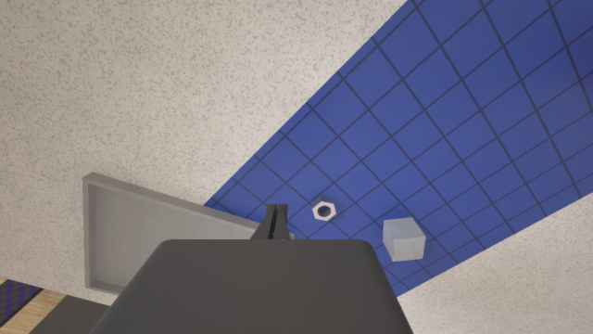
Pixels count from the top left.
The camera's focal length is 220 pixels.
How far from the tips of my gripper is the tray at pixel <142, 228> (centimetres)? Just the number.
23.0
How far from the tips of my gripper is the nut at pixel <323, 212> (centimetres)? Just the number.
12.3
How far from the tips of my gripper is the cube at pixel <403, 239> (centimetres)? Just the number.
17.2
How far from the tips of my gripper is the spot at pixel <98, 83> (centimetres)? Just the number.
21.6
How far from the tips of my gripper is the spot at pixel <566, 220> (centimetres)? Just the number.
38.6
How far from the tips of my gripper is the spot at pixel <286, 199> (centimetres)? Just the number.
10.9
